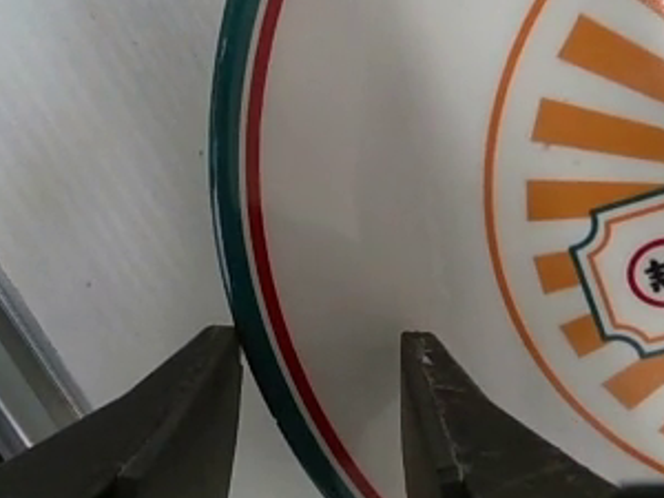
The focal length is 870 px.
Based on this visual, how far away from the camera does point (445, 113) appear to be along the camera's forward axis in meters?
0.14

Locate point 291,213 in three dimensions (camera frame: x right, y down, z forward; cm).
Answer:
(-0.7, -0.6, 15.2)

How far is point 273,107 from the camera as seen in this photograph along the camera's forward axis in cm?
14.5

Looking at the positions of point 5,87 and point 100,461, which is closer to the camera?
point 100,461

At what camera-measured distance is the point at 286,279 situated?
15.7 cm

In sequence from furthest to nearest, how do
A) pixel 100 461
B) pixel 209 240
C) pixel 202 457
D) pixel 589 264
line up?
pixel 209 240 > pixel 589 264 > pixel 202 457 > pixel 100 461

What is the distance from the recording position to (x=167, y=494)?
0.319 feet

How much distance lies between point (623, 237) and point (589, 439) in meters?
0.04

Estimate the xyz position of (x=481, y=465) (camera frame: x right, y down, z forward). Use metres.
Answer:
(0.015, 0.022, 0.086)

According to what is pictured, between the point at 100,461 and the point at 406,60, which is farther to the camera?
the point at 406,60

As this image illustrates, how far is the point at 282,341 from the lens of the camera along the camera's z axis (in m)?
0.16

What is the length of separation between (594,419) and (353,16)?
0.272ft

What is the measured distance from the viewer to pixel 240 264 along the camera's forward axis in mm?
159

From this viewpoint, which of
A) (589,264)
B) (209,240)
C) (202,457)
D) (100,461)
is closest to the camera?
(100,461)

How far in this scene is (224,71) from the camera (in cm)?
14.7

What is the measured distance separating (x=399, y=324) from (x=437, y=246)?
0.055 ft

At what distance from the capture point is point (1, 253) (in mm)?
179

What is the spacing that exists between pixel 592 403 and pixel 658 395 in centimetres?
1.2

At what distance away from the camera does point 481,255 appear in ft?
0.49

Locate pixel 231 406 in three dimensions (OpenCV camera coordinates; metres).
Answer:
(-0.017, 0.026, 0.144)

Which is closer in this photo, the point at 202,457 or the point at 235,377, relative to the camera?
the point at 202,457

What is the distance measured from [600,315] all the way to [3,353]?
124 millimetres
